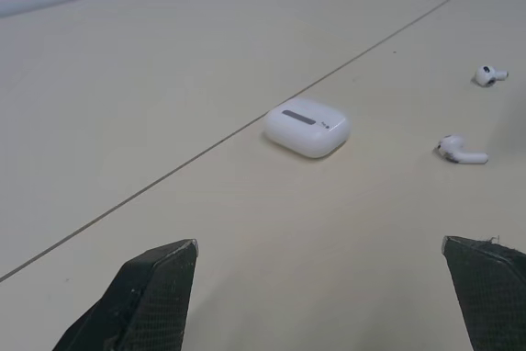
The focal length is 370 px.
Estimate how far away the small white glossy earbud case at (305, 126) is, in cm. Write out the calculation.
Real span ≈ 5.1 cm
Edges: (268, 113), (343, 141)
Span in pixels = √((343 - 268)² + (141 - 113)²) = 80 px
Distance = focal length × real span / span in pixels = 370 × 5.1 / 80 = 23.6 cm
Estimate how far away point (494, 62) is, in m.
0.325
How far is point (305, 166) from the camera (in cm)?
22.6
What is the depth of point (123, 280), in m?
0.071
